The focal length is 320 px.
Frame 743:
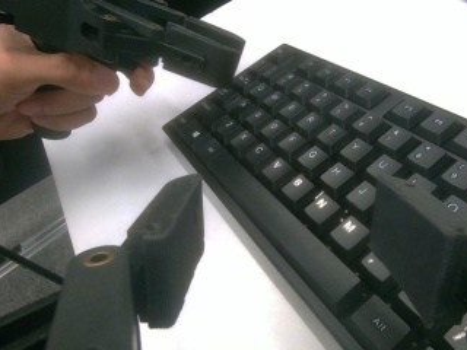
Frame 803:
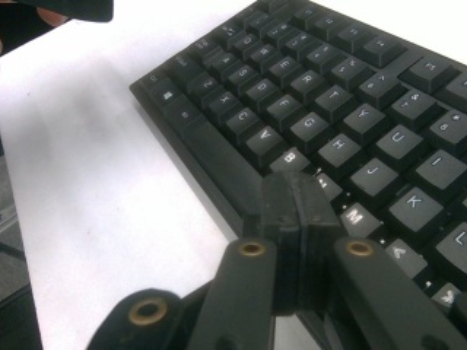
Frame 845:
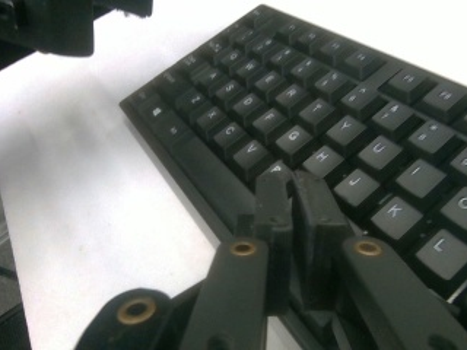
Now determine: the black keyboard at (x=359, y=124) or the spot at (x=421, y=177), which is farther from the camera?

the black keyboard at (x=359, y=124)

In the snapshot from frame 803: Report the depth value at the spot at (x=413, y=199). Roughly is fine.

11 cm

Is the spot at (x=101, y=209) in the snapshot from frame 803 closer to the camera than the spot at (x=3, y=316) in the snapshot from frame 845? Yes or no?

yes

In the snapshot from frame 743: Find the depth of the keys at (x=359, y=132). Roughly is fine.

18 cm

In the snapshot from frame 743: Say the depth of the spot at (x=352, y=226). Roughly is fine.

14 cm

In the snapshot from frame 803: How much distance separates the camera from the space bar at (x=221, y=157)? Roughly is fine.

15 cm

